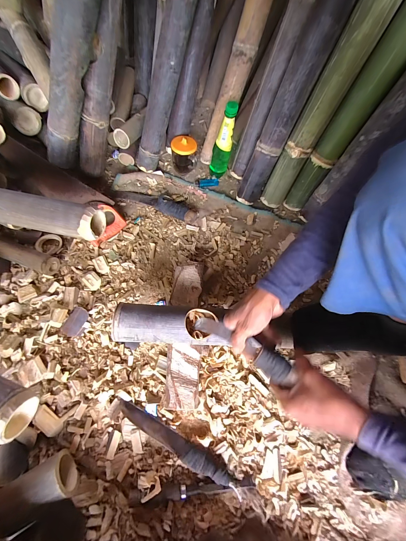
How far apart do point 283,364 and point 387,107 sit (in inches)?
21.40

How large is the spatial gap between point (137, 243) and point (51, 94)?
1.263 ft

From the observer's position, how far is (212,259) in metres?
0.63

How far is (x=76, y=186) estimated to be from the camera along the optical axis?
60.1 centimetres

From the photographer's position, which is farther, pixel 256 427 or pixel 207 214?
pixel 207 214

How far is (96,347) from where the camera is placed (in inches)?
20.29

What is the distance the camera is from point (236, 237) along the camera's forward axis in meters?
0.66

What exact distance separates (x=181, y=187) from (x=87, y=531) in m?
0.84

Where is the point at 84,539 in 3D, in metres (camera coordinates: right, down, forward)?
(-0.225, 0.505, 0.393)

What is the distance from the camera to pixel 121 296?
1.844 feet

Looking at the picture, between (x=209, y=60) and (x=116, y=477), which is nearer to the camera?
(x=116, y=477)

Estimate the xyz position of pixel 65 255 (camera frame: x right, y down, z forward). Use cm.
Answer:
(-38.7, -4.2, 58.4)

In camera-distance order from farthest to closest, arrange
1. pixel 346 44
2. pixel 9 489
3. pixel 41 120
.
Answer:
pixel 41 120, pixel 346 44, pixel 9 489

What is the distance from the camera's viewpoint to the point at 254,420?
1.600 feet

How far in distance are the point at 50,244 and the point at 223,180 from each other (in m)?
0.57

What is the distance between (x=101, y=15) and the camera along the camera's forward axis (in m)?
0.41

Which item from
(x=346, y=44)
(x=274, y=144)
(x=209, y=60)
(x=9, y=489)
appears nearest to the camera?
(x=9, y=489)

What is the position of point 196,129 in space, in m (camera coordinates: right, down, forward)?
(-0.030, -0.535, 0.841)

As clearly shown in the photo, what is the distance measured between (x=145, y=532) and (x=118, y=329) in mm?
381

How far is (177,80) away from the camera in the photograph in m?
0.57

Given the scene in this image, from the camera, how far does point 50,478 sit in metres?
0.36

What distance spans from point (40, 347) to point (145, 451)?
1.096 ft

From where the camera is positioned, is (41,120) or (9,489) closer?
(9,489)
